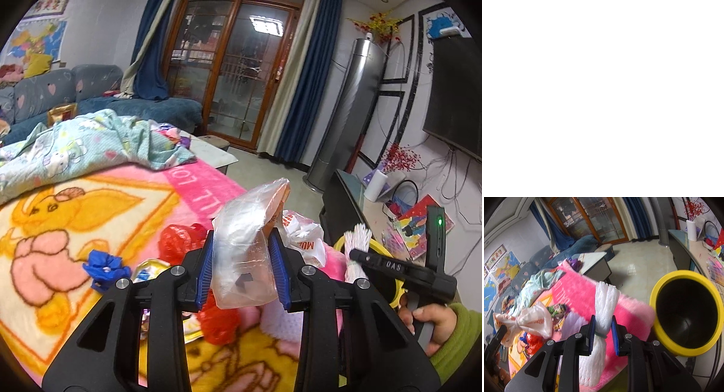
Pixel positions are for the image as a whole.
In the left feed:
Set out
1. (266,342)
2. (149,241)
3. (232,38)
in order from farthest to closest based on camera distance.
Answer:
(232,38) > (149,241) > (266,342)

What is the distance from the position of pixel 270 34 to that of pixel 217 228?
2.650 m

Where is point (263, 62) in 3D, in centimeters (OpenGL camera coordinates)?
(29.4, 167.2, -195.4)

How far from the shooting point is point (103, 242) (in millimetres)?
219

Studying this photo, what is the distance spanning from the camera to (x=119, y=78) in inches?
77.51

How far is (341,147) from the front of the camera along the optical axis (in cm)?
167.0

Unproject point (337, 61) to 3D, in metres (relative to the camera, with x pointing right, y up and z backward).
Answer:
(1.119, 1.515, -1.534)

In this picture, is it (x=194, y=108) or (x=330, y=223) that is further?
(x=194, y=108)

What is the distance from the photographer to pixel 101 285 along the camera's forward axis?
0.147 meters

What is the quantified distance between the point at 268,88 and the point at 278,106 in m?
0.378

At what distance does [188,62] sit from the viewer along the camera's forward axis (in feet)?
6.877

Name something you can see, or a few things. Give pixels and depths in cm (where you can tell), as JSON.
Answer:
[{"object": "pink blanket", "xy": [90, 211], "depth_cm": 25.4}, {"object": "clear plastic bag", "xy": [244, 250]}]

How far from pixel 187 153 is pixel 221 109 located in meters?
2.174

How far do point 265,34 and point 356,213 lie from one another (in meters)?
2.349

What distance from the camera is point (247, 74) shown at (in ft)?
6.847

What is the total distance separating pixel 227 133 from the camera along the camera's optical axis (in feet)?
8.352

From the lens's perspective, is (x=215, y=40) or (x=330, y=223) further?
(x=215, y=40)

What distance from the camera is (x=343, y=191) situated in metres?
1.090
